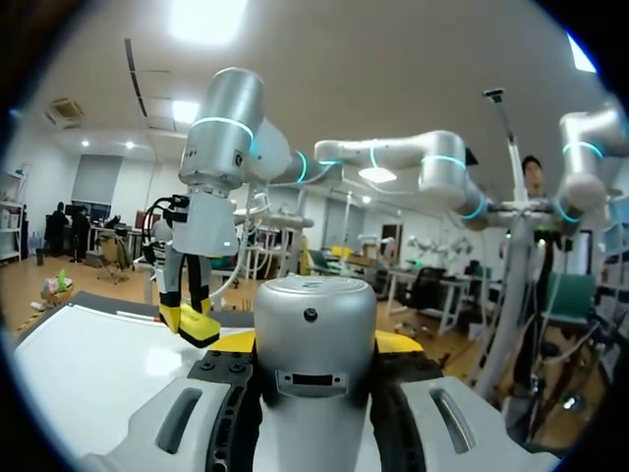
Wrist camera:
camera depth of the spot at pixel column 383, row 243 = 5.10m
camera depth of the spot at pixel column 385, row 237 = 5.19m
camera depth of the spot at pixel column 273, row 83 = 1.75m
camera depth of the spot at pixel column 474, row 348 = 1.71m
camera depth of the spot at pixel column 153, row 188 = 3.40m
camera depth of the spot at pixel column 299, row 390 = 0.07m
